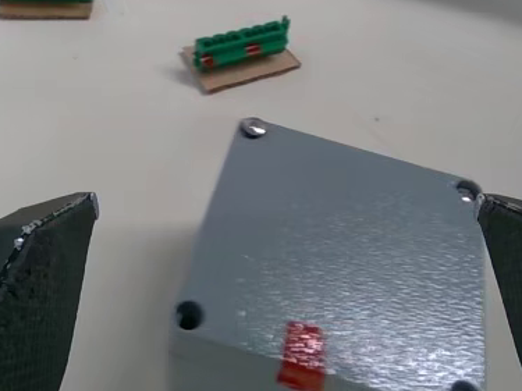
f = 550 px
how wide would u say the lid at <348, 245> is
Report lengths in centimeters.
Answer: That'd be about 7.5 centimeters.
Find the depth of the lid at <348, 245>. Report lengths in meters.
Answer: I'd estimate 0.143 meters.
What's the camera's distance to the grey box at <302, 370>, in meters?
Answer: The grey box at <302, 370> sits about 0.125 meters away.
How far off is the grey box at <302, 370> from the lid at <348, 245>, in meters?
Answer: About 0.035 meters, straight-line.
